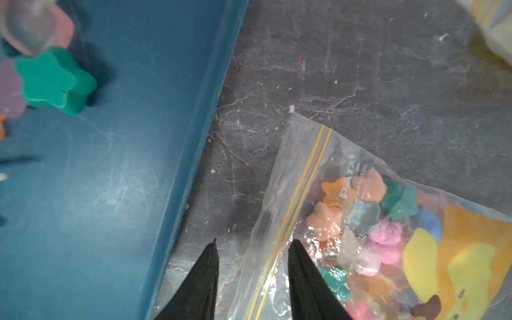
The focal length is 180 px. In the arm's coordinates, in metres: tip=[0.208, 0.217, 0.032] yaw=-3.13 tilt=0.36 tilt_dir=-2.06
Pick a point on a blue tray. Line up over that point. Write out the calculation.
Blue tray: pixel (95, 190)
Spot straight below the gripper: (246, 231)
Error right in the picture ~ -0.082 m
Error up in the picture ~ 0.033 m
Picture right, in the arm's axes = (cos(yaw), sin(yaw)) = (cos(-3.13), sin(-3.13)) = (-1.000, -0.012)
Picture up, in the arm's axes = (-sin(yaw), cos(yaw)) = (0.012, -1.000)
Move = error right * picture right + error up * picture up = -0.082 * (-1.000, -0.012) + 0.033 * (0.012, -1.000) = (0.082, -0.032) m
Goal = tip + move = (0.208, 0.217) + (0.082, -0.032) = (0.290, 0.185) m
Length of the move = sqrt(0.082**2 + (-0.032)**2) = 0.088 m
Lined up already (within 0.02 m)? 0.088 >= 0.02, so no
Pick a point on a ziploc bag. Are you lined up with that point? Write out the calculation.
Ziploc bag: pixel (409, 250)
Spot straight below the gripper: (246, 231)
Error right in the picture ~ 0.105 m
Error up in the picture ~ -0.011 m
Picture right, in the arm's axes = (cos(yaw), sin(yaw)) = (cos(-3.13), sin(-3.13)) = (-1.000, -0.012)
Picture up, in the arm's axes = (-sin(yaw), cos(yaw)) = (0.012, -1.000)
Move = error right * picture right + error up * picture up = 0.105 * (-1.000, -0.012) + (-0.011) * (0.012, -1.000) = (-0.105, 0.010) m
Goal = tip + move = (0.208, 0.217) + (-0.105, 0.010) = (0.103, 0.227) m
Length of the move = sqrt((-0.105)**2 + 0.010**2) = 0.105 m
Lined up (within 0.02 m)? 0.105 >= 0.02, so no
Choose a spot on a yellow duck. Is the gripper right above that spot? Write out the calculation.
Yellow duck: pixel (457, 269)
Spot straight below the gripper: (246, 231)
Error right in the picture ~ 0.143 m
Error up in the picture ~ -0.027 m
Picture right, in the arm's axes = (cos(yaw), sin(yaw)) = (cos(-3.13), sin(-3.13)) = (-1.000, -0.012)
Picture up, in the arm's axes = (-sin(yaw), cos(yaw)) = (0.012, -1.000)
Move = error right * picture right + error up * picture up = 0.143 * (-1.000, -0.012) + (-0.027) * (0.012, -1.000) = (-0.143, 0.025) m
Goal = tip + move = (0.208, 0.217) + (-0.143, 0.025) = (0.065, 0.242) m
Length of the move = sqrt((-0.143)**2 + 0.025**2) = 0.145 m
Lined up (within 0.02 m)? 0.145 >= 0.02, so no
